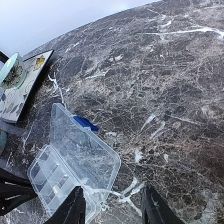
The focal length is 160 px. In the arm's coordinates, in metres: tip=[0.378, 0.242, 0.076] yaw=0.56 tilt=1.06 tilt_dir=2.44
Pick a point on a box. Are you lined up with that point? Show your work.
Box: at (61, 179)
Spot straight below the gripper: (145, 193)
Error right in the image ≈ -0.116 m
Error up in the image ≈ 0.018 m
Image right, in the arm's axes = (cos(yaw), sin(yaw)) = (cos(0.56), sin(0.56)) = (0.847, 0.531)
Image up, in the arm's axes = (-sin(yaw), cos(yaw)) = (-0.531, 0.847)
Move = error right · image right + error up · image up = -0.116 · (0.847, 0.531) + 0.018 · (-0.531, 0.847) = (-0.108, -0.046) m
Target = tip + move = (0.378, 0.242) + (-0.108, -0.046) = (0.270, 0.196) m
Distance to move = √((-0.108)² + (-0.046)²) = 0.117 m
Lined up (within 0.02 m)? 0.117 ≥ 0.02, so no
